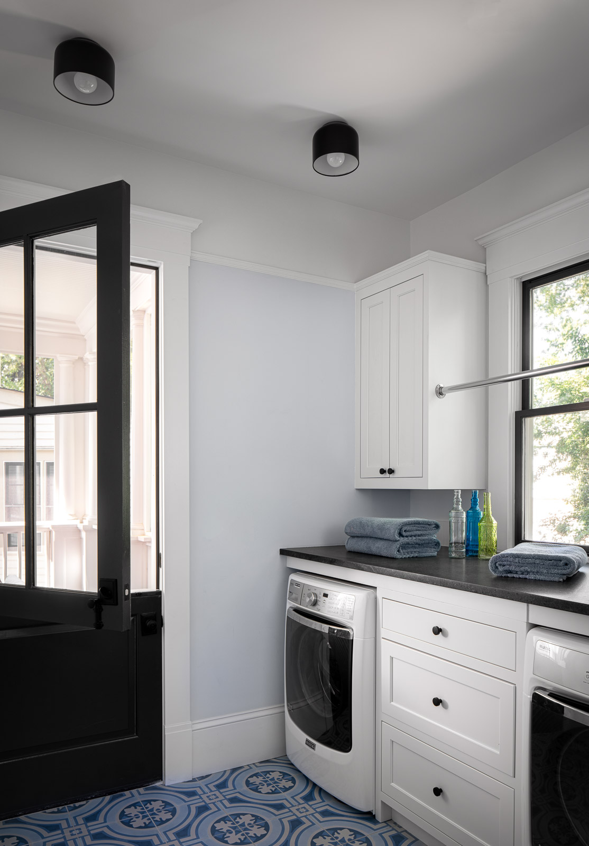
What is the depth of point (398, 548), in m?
2.590
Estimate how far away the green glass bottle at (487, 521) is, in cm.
253.9
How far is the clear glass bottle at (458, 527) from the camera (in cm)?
262.7
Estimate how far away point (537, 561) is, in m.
1.918
